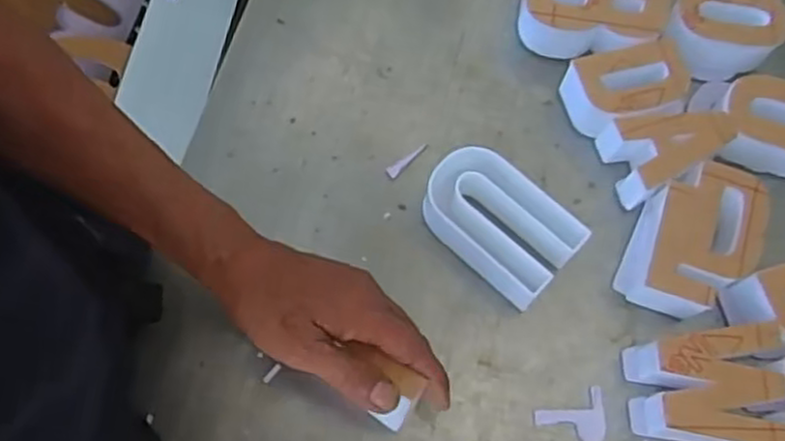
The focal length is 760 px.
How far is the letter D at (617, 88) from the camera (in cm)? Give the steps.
Endpoints: (564, 108), (688, 70)
Actual span ≈ 9.9 cm
Span in pixels = √((688 - 564)² + (108 - 70)²) = 130 px
Distance = focal length × actual span / span in pixels = 760 × 9.9 / 130 = 57.9 cm
